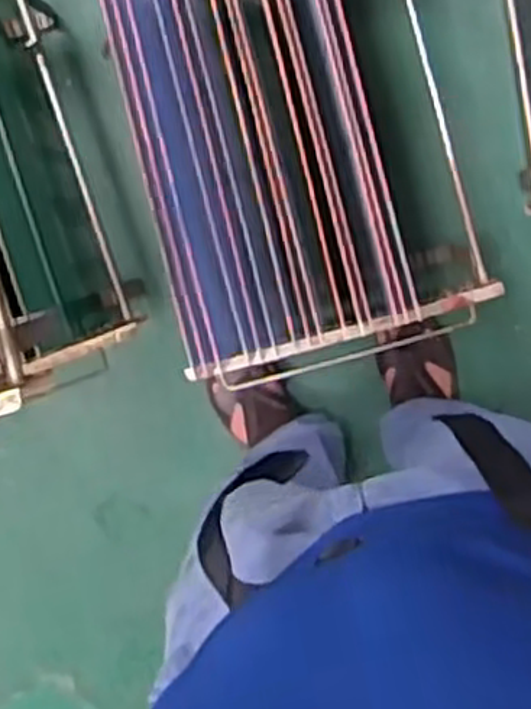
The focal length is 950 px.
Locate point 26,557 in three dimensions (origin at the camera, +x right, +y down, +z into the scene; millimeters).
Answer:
(-342, 280, 1513)

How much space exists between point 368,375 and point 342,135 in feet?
1.466

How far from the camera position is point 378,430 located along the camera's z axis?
1.409 meters

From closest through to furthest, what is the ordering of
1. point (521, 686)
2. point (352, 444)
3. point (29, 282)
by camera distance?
point (521, 686) → point (29, 282) → point (352, 444)

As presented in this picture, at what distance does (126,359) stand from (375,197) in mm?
544

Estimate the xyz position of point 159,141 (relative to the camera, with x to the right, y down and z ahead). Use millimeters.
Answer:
(-117, -235, 1031)

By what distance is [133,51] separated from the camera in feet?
3.354

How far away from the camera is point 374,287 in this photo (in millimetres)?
1096

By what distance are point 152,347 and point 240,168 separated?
46.3 centimetres

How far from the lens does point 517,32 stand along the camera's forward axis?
119.0 centimetres

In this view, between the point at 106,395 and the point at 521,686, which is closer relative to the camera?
the point at 521,686

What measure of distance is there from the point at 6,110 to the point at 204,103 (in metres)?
0.345

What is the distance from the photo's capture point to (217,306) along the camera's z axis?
1.066 metres

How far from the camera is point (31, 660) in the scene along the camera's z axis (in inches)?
61.20

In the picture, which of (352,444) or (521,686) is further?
(352,444)

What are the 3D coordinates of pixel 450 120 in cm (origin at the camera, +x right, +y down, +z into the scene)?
(28.2, -35.4, 139.6)

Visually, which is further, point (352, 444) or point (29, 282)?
point (352, 444)

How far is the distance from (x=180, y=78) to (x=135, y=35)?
0.227 ft

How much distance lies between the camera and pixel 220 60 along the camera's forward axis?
1.021 meters

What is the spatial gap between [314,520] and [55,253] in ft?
2.230

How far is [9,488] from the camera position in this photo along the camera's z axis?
4.848 feet

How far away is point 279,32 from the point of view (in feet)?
3.356

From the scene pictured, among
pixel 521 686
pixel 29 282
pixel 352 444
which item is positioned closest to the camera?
pixel 521 686
